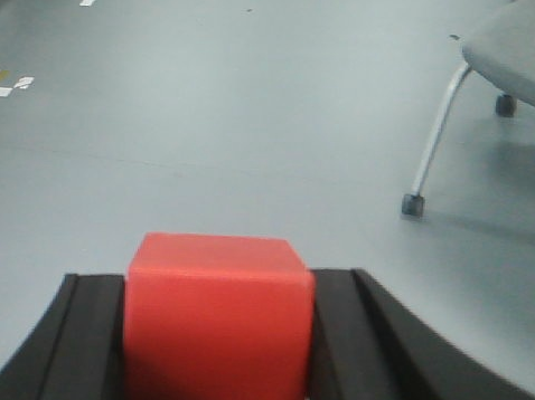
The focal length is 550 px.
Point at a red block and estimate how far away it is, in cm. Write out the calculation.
Pixel: (219, 306)
Endpoints: (124, 339), (309, 339)
Size in the image = 309 − 124 = 185 px
True size ≈ 3.2 cm
Distance from the camera = focal length × true size ÷ size in the image = 550 × 3.2 ÷ 185 = 9.5 cm
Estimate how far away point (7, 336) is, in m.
1.172
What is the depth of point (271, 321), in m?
0.096
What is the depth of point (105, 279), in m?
0.105
